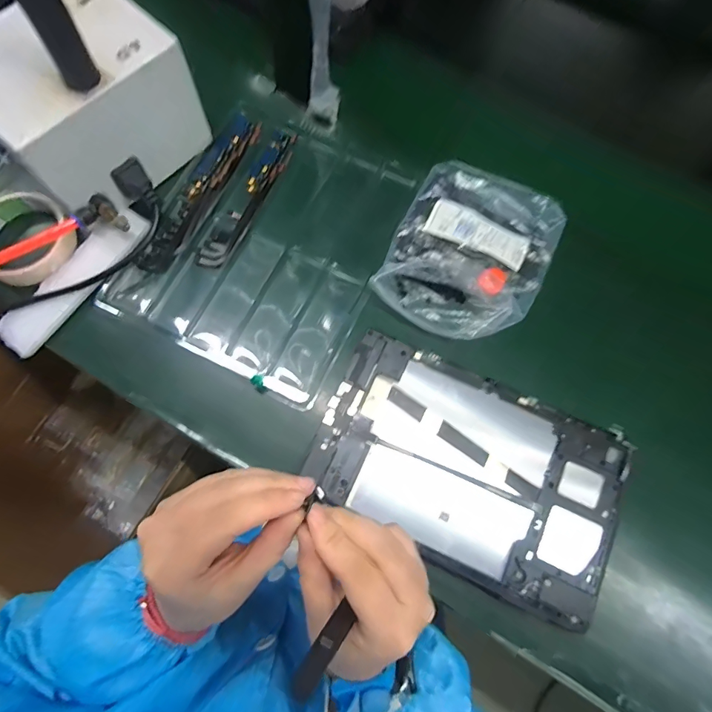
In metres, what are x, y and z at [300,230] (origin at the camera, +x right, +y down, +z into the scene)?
(-0.055, -0.122, 0.415)

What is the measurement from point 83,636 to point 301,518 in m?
0.166

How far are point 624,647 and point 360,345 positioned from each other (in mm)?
320

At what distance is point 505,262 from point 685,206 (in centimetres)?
34.5

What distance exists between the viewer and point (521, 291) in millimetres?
403

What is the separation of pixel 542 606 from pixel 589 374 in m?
0.361

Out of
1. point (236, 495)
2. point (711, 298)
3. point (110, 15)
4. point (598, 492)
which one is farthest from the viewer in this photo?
point (711, 298)

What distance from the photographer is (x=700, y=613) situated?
33.2 cm

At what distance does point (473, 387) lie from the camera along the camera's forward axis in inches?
13.88

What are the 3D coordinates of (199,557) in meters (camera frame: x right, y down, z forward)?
(-0.072, 0.093, 0.185)

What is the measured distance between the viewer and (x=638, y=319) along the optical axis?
55.4cm

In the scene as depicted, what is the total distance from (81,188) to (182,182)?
91mm

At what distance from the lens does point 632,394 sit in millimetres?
520

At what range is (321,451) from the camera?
0.326 meters

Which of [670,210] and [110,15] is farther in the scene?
[670,210]

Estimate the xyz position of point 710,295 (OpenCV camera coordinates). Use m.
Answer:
(0.412, -0.068, 0.501)

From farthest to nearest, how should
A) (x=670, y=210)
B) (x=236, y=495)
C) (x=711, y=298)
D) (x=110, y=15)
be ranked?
(x=670, y=210) > (x=711, y=298) > (x=110, y=15) > (x=236, y=495)

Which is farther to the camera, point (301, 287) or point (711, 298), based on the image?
point (711, 298)

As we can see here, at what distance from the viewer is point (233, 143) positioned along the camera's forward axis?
0.444 m

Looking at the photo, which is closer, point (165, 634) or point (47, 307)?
point (165, 634)

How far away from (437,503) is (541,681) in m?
0.928

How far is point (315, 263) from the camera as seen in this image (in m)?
0.403

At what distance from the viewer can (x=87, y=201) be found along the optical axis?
379 millimetres
